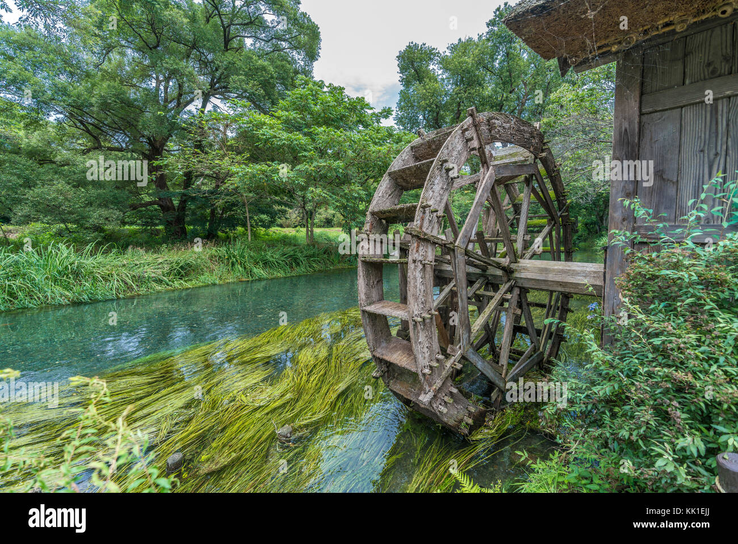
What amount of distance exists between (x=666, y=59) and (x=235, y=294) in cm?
970

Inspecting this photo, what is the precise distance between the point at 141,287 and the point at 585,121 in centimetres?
1322

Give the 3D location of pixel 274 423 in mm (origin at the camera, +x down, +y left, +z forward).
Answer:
(1715, 1069, 3250)

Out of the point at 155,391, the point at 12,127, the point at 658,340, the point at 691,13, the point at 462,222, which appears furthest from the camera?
the point at 462,222

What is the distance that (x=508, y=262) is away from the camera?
353cm

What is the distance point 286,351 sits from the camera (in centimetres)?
520

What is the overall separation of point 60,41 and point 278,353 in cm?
1464

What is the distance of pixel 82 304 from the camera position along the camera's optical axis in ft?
24.7

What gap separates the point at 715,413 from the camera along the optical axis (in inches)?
54.4

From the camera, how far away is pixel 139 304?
7703 millimetres

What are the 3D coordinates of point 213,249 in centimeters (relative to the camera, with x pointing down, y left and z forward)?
(-88, 618, 1143)

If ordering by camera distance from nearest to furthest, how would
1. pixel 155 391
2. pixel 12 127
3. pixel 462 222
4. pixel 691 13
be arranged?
pixel 691 13 < pixel 155 391 < pixel 12 127 < pixel 462 222

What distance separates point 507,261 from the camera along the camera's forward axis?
3.56m

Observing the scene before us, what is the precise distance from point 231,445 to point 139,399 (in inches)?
66.3

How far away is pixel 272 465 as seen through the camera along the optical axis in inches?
107

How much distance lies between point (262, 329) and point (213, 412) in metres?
2.93

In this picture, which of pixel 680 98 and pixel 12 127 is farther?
pixel 12 127

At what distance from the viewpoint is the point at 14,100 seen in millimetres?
9836

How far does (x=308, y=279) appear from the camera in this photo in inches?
451

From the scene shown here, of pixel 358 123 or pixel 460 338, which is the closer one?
pixel 460 338

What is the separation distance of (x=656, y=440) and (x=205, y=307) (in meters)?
8.50

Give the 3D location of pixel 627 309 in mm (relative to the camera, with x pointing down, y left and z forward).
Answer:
(244, -1683, 1869)
